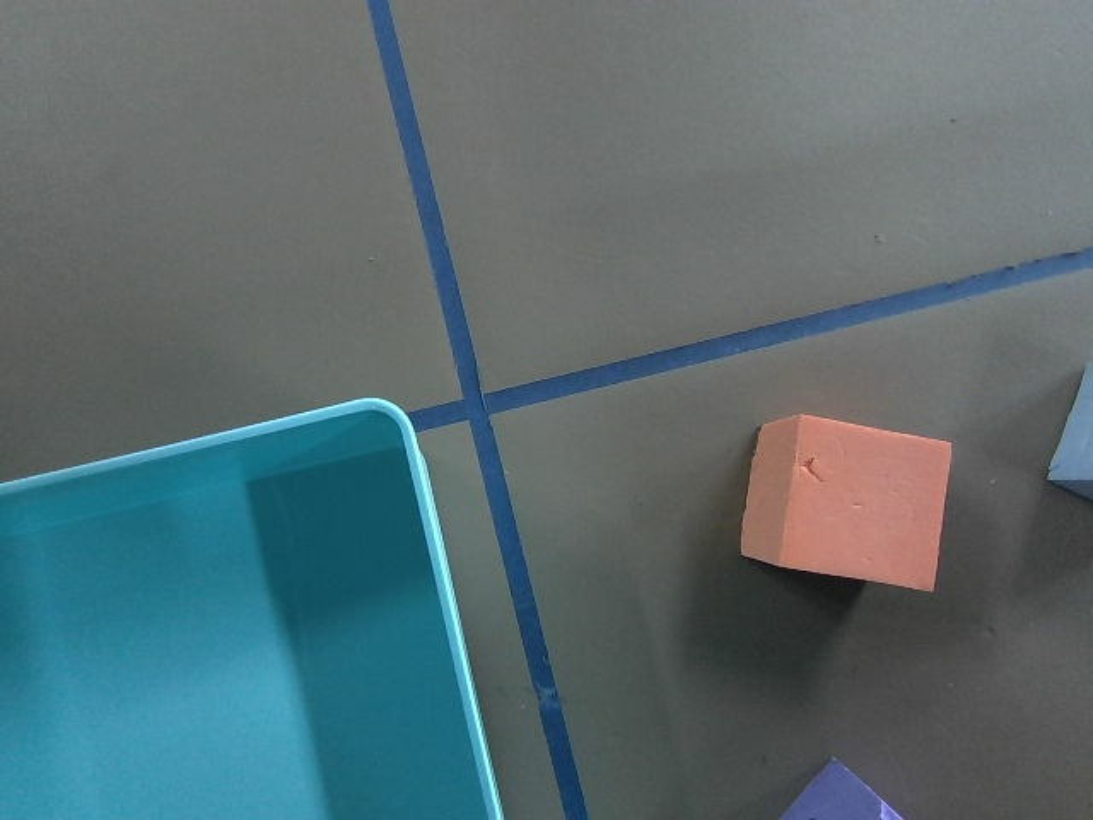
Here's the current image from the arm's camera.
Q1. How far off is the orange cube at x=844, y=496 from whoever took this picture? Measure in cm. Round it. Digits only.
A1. 31

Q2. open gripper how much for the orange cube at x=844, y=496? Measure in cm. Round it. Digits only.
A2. 8

